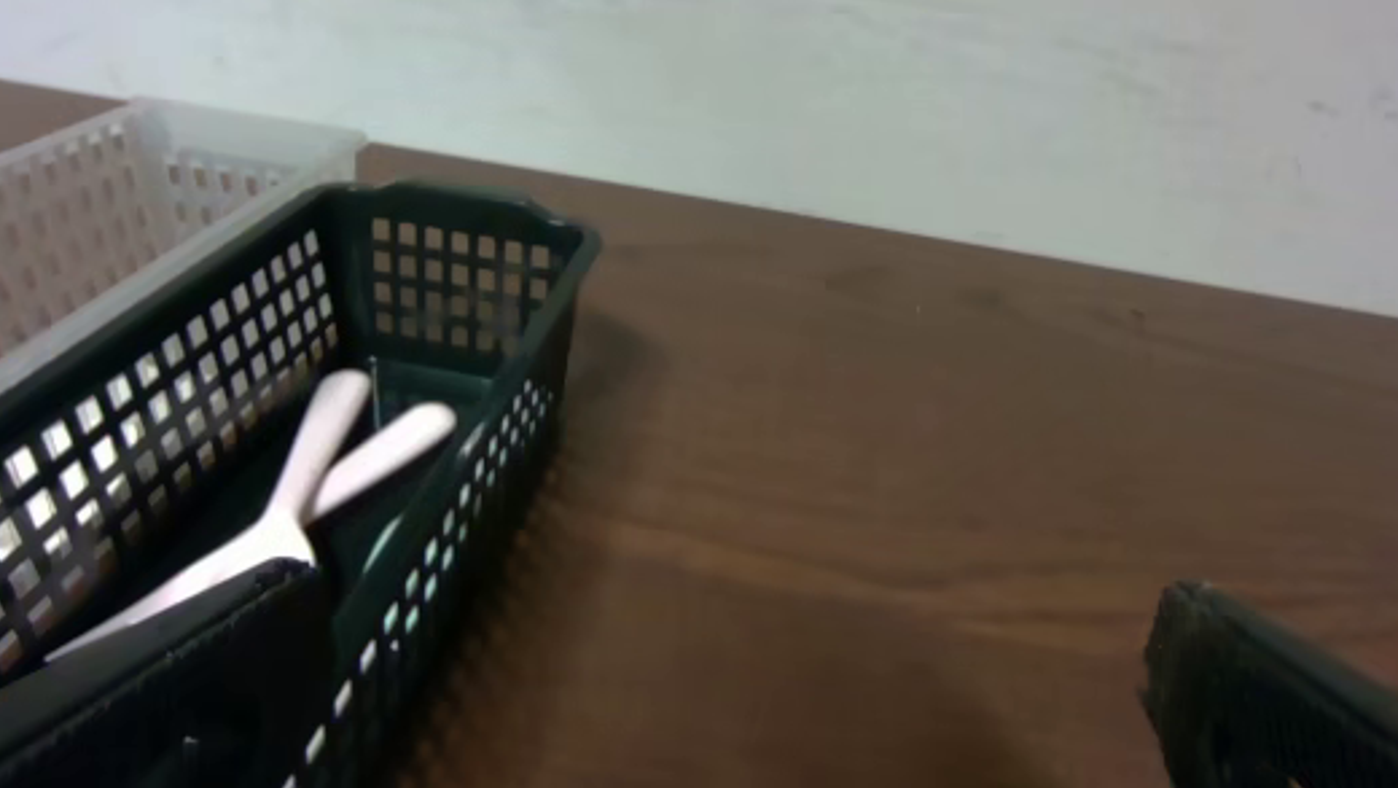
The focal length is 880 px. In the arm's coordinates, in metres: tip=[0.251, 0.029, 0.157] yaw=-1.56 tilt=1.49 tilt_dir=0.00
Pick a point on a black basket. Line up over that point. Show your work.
Black basket: pixel (401, 281)
Where the gripper would land: below the picture
Error right in the picture ≈ -0.141 m
Error up in the picture ≈ 0.282 m
Picture right, in the arm's axes = (cos(yaw), sin(yaw)) = (cos(-1.56), sin(-1.56)) = (0.011, -1.000)
Picture up, in the arm's axes = (-sin(yaw), cos(yaw)) = (1.000, 0.011)
Move = error right × picture right + error up × picture up = -0.141 × (0.011, -1.000) + 0.282 × (1.000, 0.011) = (0.280, 0.144) m
Goal = tip + move = (0.251, 0.029) + (0.280, 0.144) = (0.531, 0.173) m
Length of the move = √(0.280² + 0.144²) = 0.315 m
Lined up to begin with (within 0.02 m)? 0.315 ≥ 0.02, so no
